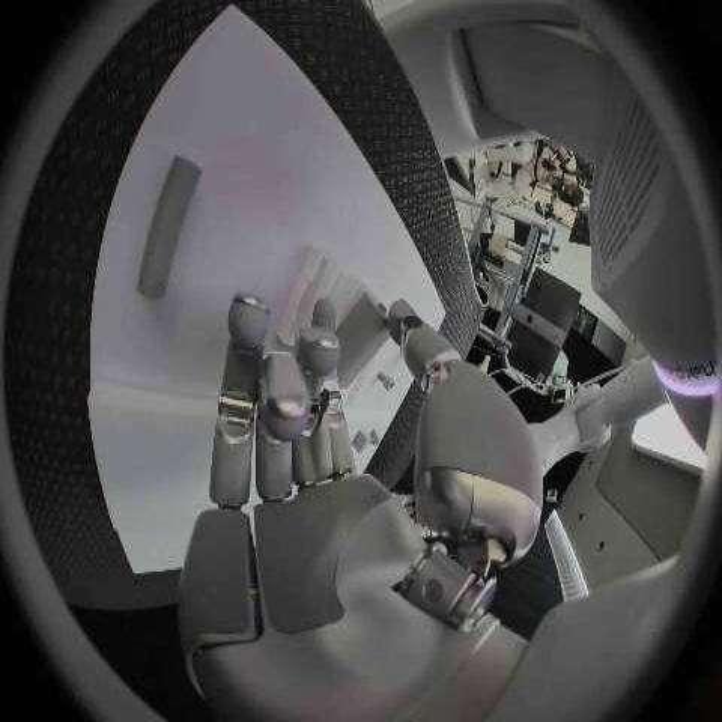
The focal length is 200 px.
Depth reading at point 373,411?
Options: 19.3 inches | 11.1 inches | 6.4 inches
11.1 inches
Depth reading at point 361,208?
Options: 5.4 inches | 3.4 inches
5.4 inches
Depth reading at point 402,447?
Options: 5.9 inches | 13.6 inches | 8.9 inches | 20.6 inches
20.6 inches
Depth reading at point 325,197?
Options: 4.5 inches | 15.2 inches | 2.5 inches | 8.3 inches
4.5 inches
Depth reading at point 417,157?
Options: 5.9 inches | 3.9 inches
5.9 inches
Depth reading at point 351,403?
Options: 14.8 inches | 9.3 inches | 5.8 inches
9.3 inches
